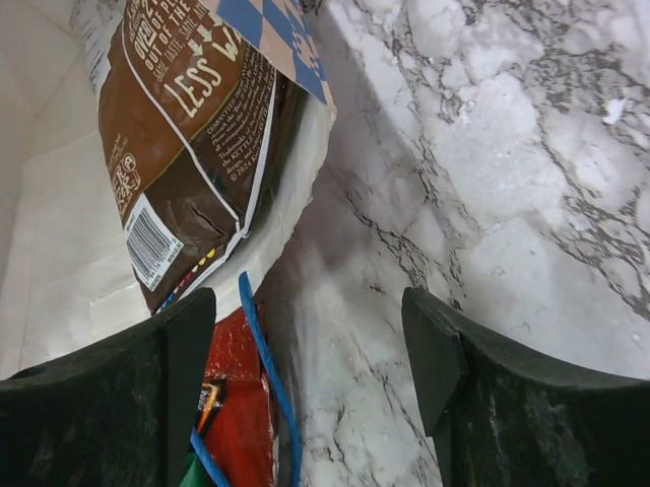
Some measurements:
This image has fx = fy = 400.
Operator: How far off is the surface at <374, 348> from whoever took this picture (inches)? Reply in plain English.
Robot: 7.2 inches.
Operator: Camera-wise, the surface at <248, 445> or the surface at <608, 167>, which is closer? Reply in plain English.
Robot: It looks like the surface at <608, 167> is nearer.
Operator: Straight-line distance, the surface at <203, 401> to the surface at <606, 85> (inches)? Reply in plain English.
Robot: The distance is about 9.1 inches.
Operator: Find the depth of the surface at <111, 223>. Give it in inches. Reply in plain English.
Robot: Estimated at 11.4 inches.
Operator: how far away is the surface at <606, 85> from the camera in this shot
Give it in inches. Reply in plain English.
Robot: I'd say 5.5 inches.
